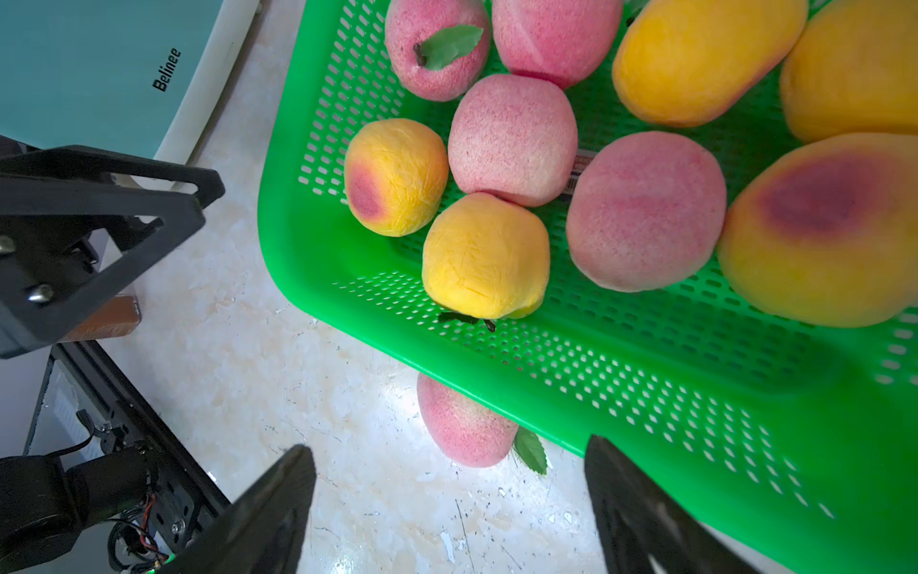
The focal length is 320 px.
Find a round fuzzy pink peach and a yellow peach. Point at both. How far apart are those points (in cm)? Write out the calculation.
Round fuzzy pink peach: pixel (416, 18), depth: about 20.6 cm
Yellow peach: pixel (397, 166), depth: about 19.9 cm
Offset in the image plane: about 9.1 cm
Depth offset = 20.6 - 19.9 = 0.7 cm
Total distance = sqrt(offset in the image plane^2 + depth offset^2) = sqrt(9.1^2 + 0.7^2) = 9.1 cm
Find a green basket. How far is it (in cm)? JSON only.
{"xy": [763, 411], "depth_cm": 17.3}
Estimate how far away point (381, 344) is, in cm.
17.2
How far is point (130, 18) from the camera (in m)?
0.296
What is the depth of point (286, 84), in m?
0.210
